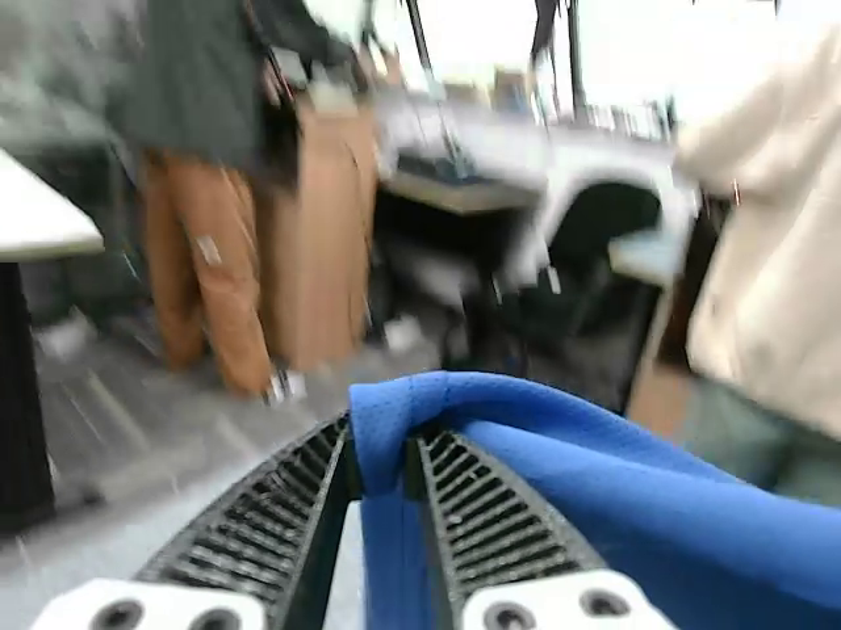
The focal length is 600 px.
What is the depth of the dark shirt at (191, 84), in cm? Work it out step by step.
Real size ≈ 31.0 cm
Opposite edges: (132, 84), (259, 84)
Size in pixels = 259 − 132 = 127 px
Distance from the camera = focal length × real size / size in pixels = 600 × 31.0 / 127 = 146.5 cm
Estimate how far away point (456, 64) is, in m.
2.292
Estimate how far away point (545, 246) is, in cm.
200.3
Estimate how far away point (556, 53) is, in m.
2.005
